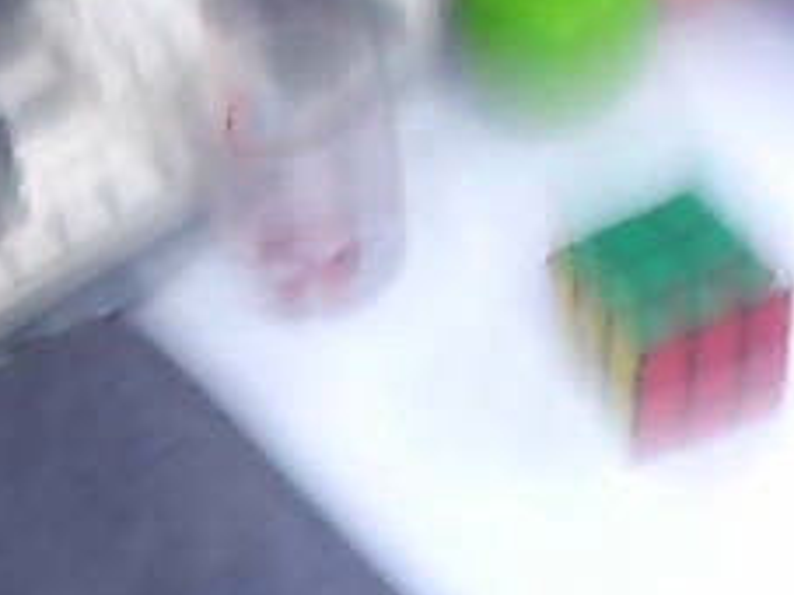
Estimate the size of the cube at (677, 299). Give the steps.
Actual size ≈ 7.6 cm
Edges: (638, 215), (734, 422)
Apparent size = √((734 - 638)² + (422 - 215)²) = 228 px
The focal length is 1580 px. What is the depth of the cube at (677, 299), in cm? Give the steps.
Depth = focal length · actual size / apparent size = 1580 · 7.6 / 228 = 52.7 cm
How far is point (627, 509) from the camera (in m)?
0.524
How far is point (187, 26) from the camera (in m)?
0.667
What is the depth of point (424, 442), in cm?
55.9
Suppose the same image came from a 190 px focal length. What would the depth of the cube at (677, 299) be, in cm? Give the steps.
Depth = focal length · actual size / apparent size = 190 · 7.6 / 228 = 6.3 cm
